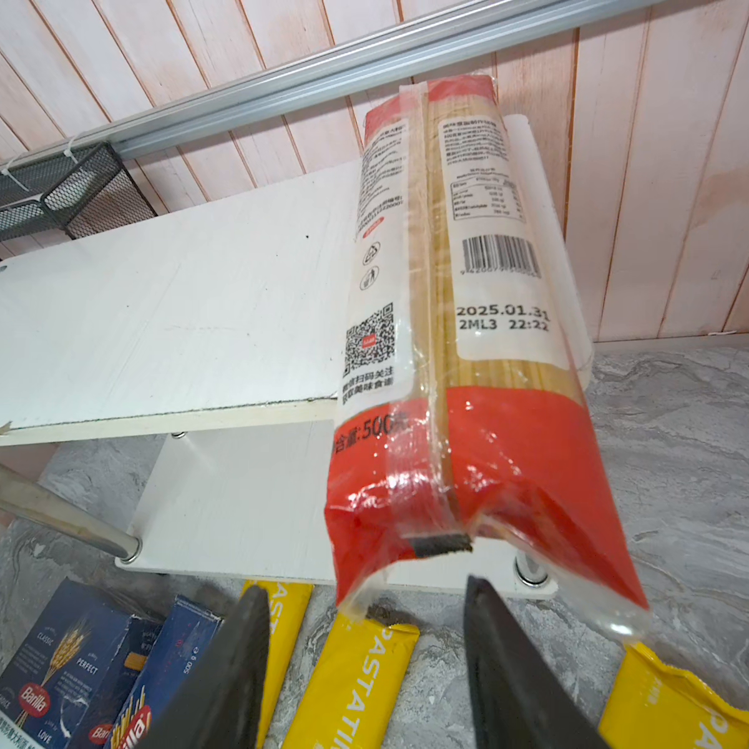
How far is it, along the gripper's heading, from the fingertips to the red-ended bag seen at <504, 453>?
3.1 cm
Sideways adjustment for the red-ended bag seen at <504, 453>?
right: 3.7 cm
